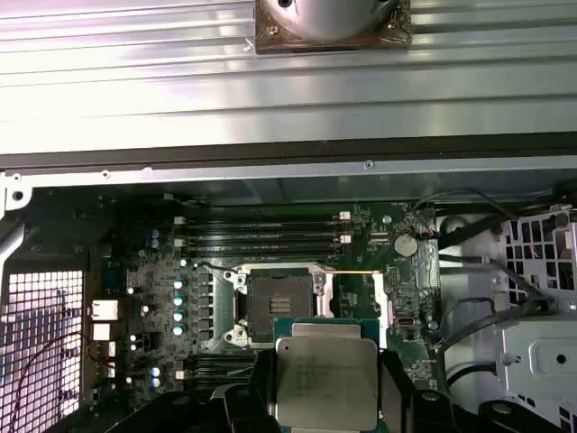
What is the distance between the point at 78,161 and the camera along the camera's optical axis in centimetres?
18.9

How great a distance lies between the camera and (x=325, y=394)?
0.143 m

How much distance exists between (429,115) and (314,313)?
0.227 metres

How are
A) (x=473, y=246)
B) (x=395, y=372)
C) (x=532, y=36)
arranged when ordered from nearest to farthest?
(x=395, y=372) → (x=473, y=246) → (x=532, y=36)

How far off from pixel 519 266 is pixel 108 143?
0.411m

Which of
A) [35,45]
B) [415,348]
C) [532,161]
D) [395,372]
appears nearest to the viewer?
[395,372]

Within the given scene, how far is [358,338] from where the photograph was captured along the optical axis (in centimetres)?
14.7

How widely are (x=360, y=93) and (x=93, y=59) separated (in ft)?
0.954

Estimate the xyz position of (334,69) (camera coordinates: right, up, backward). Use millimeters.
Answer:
(50, 159, -369)

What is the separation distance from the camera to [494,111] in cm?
35.4

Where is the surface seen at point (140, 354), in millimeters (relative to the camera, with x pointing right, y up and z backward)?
(-134, -121, -325)

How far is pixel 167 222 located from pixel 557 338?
31.8 centimetres

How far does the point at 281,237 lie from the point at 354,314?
0.311 feet

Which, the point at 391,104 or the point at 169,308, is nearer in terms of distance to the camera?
the point at 169,308

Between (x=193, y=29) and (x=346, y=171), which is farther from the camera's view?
(x=193, y=29)

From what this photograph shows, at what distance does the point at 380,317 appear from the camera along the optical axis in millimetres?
317

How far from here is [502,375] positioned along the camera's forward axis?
9.23 inches

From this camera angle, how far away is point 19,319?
0.239m

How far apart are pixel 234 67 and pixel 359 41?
13.1 cm

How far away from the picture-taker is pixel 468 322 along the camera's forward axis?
326 millimetres

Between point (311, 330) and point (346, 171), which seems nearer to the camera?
point (311, 330)

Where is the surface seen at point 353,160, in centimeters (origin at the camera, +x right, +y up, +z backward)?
(3.4, 3.2, -18.1)

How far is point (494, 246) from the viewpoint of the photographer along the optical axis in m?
0.334
